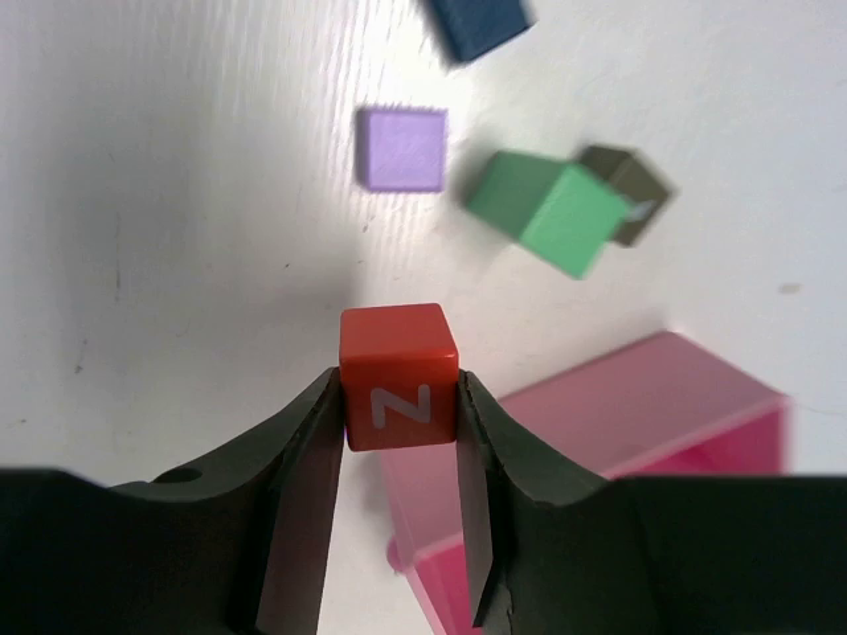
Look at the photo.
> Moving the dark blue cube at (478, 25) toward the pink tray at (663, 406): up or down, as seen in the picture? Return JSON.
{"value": "down"}
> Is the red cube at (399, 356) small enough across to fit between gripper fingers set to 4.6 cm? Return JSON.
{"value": true}
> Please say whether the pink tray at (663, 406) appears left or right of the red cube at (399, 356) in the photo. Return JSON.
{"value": "right"}
